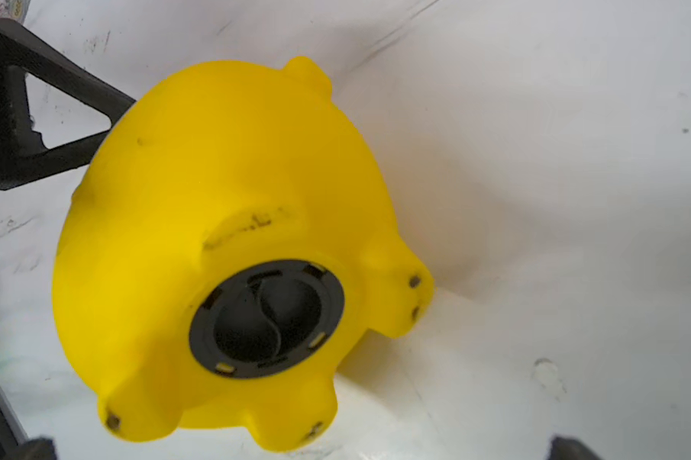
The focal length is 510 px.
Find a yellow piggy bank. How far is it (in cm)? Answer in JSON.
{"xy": [234, 260], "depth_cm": 12.2}
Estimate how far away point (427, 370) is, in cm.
17.1
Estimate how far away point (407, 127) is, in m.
0.198
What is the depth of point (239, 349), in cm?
13.9
